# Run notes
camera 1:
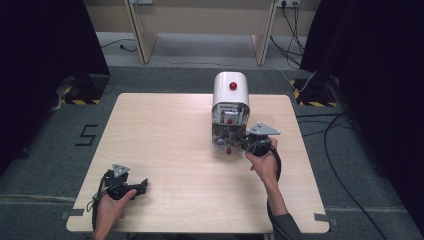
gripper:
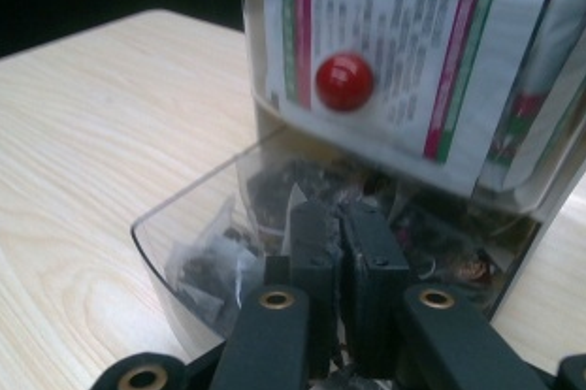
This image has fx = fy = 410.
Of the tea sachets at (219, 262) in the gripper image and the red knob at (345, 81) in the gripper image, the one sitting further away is the tea sachets.
